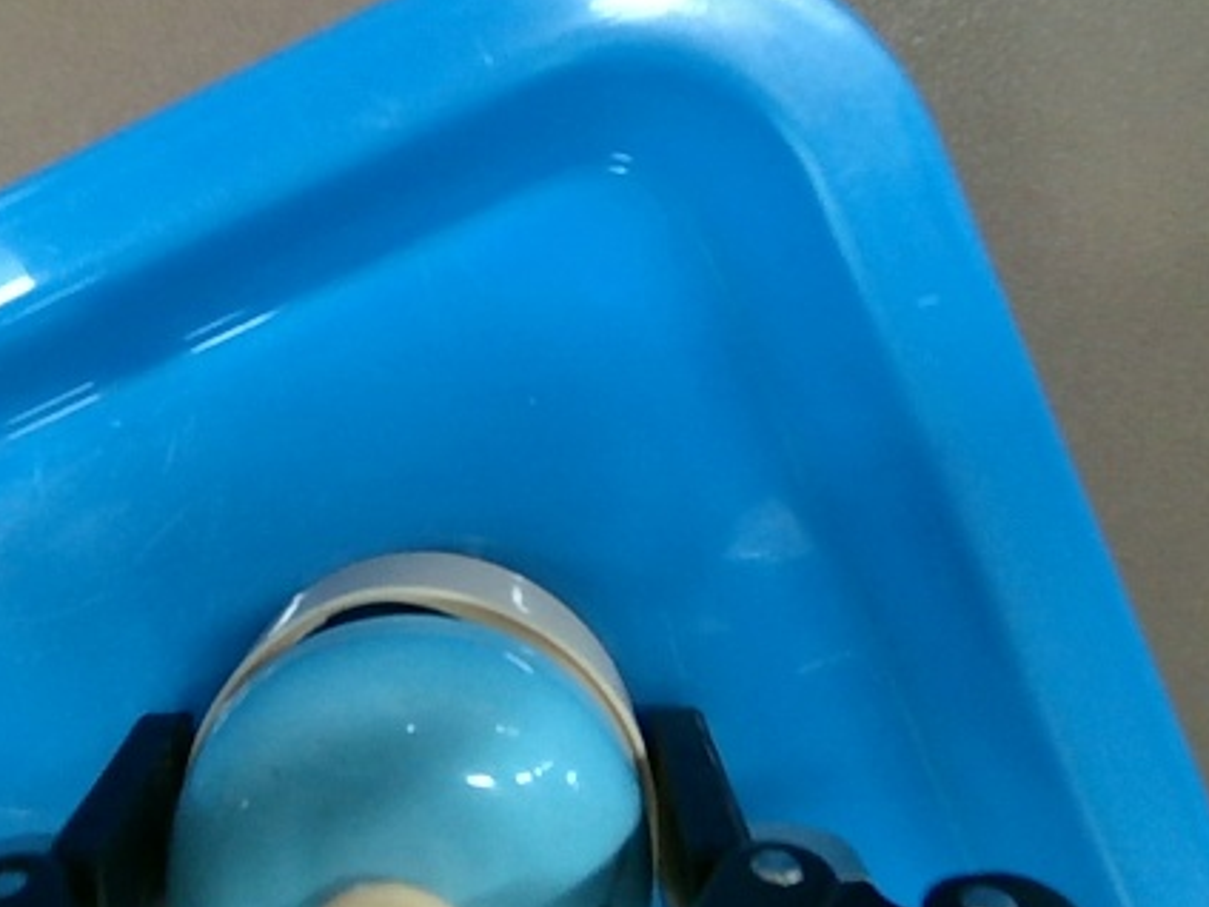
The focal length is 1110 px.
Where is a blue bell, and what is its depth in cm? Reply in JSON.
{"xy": [417, 820], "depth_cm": 11.4}
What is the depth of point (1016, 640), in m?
0.12
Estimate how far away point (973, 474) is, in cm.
11.8
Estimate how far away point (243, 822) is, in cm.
11.8
